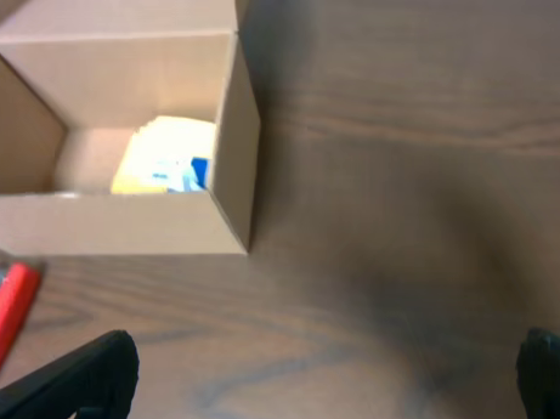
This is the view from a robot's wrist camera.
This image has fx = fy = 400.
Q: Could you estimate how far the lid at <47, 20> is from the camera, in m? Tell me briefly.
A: The distance between the lens and the lid at <47, 20> is 0.299 m.
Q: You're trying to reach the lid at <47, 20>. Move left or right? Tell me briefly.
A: To reach the lid at <47, 20>, the hand has to go left.
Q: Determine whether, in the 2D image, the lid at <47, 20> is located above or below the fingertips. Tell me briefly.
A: The lid at <47, 20> appears above the fingertips in the 2D image.
